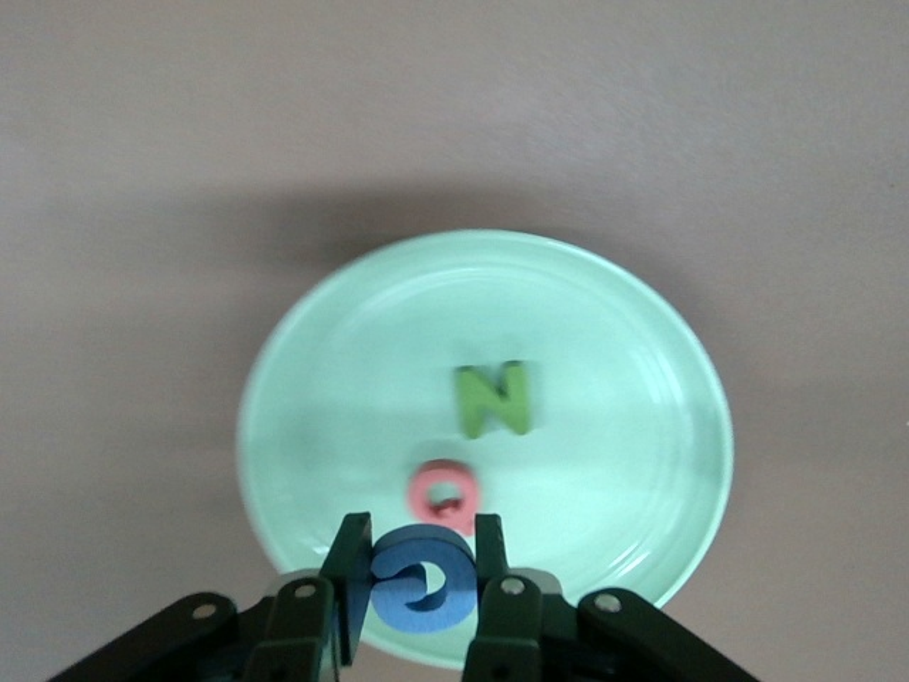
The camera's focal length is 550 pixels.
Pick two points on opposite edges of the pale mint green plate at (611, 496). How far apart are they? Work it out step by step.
Actual span ≈ 19.1 cm
Edges: (247, 385), (732, 437)
Span in pixels = √((732 − 247)² + (437 − 385)²) = 488 px
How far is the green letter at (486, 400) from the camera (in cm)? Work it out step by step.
Actual span ≈ 2.8 cm
Edges: (459, 404), (527, 396)
Span in pixels = √((527 − 459)² + (404 − 396)²) = 68 px
Distance from the camera = focal length × actual span / span in pixels = 550 × 2.8 / 68 = 22.6 cm
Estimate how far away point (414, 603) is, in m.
0.148
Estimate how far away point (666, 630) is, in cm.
10.0
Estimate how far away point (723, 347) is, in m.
0.228
